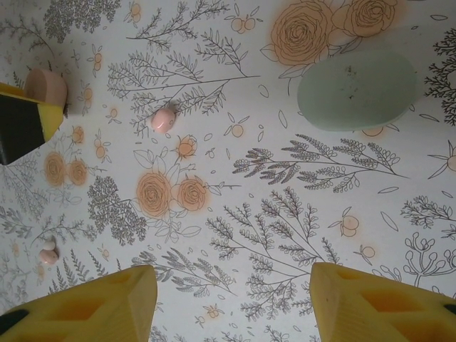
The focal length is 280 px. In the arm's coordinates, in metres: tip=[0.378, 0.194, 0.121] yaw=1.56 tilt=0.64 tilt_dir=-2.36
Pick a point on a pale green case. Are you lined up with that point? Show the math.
Pale green case: at (356, 89)
Spot straight below the gripper: (305, 221)
Gap right in the picture ≈ 0.034 m
Gap up in the picture ≈ 0.077 m
Picture right, in the arm's axes = (cos(yaw), sin(yaw)) = (cos(1.56), sin(1.56)) = (0.011, 1.000)
Picture up, in the arm's axes = (-sin(yaw), cos(yaw)) = (-1.000, 0.011)
Move = gap right × picture right + gap up × picture up = 0.034 × (0.011, 1.000) + 0.077 × (-1.000, 0.011) = (-0.077, 0.035) m
Goal = tip + move = (0.378, 0.194) + (-0.077, 0.035) = (0.301, 0.229) m
Distance to move = √((-0.077)² + 0.035²) = 0.085 m
Lined up (within 0.02 m)? 0.085 ≥ 0.02, so no
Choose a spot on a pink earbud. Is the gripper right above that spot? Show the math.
Pink earbud: at (162, 120)
Spot straight below the gripper: (305, 221)
Gap right in the picture ≈ -0.108 m
Gap up in the picture ≈ 0.077 m
Picture right, in the arm's axes = (cos(yaw), sin(yaw)) = (cos(1.56), sin(1.56)) = (0.011, 1.000)
Picture up, in the arm's axes = (-sin(yaw), cos(yaw)) = (-1.000, 0.011)
Move = gap right × picture right + gap up × picture up = -0.108 × (0.011, 1.000) + 0.077 × (-1.000, 0.011) = (-0.078, -0.107) m
Goal = tip + move = (0.378, 0.194) + (-0.078, -0.107) = (0.300, 0.087) m
Distance to move = √((-0.078)² + (-0.107)²) = 0.132 m
Lined up (within 0.02 m)? 0.132 ≥ 0.02, so no
